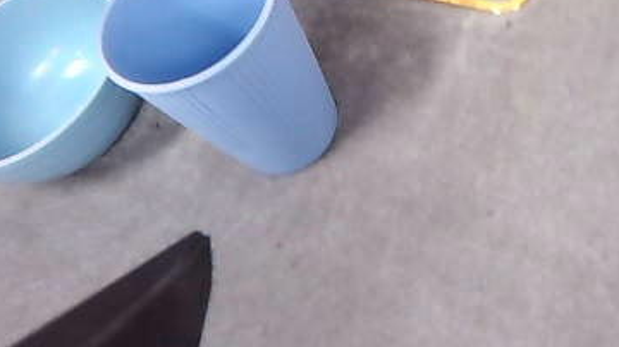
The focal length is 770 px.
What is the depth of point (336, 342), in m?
0.343
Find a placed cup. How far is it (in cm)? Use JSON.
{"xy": [203, 36], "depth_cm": 38.2}
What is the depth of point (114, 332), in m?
0.091
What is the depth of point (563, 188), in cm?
35.3
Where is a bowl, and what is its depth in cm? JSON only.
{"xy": [19, 105], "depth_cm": 45.8}
